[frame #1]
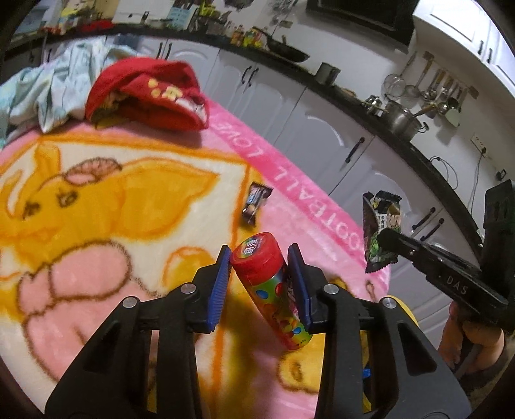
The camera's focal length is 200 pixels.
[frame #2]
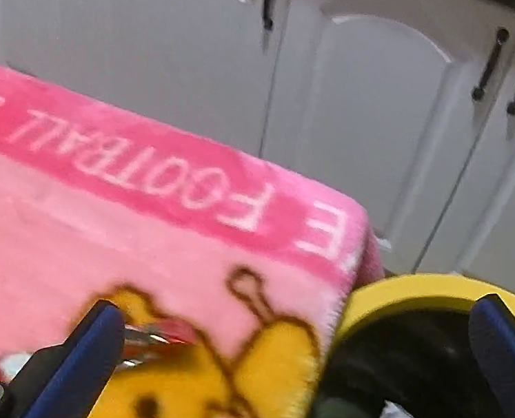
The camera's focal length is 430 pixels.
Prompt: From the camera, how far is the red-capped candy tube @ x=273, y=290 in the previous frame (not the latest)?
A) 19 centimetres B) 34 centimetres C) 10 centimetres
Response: C

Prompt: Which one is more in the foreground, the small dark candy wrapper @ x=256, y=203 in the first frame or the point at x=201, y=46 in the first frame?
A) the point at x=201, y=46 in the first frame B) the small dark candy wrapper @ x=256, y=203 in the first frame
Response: B

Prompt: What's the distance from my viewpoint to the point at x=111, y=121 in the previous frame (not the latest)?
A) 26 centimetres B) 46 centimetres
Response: A

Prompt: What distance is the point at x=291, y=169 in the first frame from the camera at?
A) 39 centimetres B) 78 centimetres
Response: A

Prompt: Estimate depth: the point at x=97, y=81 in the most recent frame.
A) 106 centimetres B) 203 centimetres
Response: A

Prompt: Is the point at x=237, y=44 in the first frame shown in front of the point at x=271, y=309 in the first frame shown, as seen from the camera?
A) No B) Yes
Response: A

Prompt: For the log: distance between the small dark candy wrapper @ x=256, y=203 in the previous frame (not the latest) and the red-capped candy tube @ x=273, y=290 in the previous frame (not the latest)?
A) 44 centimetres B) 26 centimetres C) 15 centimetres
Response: C

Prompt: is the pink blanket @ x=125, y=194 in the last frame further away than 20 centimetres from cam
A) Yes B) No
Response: A

